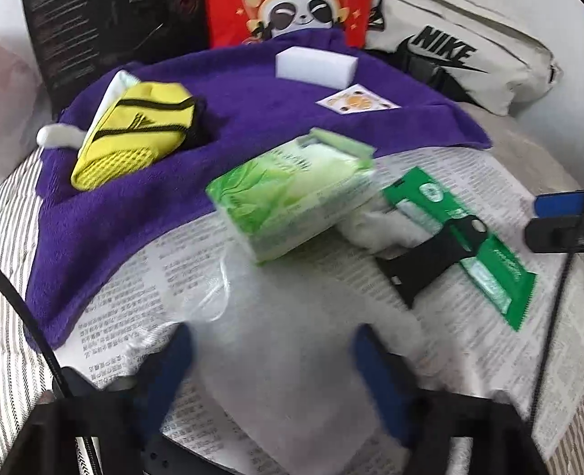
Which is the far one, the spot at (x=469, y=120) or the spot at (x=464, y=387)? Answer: The spot at (x=469, y=120).
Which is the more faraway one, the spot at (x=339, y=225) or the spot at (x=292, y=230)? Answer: The spot at (x=339, y=225).
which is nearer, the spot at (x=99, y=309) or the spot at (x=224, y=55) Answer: The spot at (x=99, y=309).
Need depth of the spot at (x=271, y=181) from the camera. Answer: 13.0 centimetres.
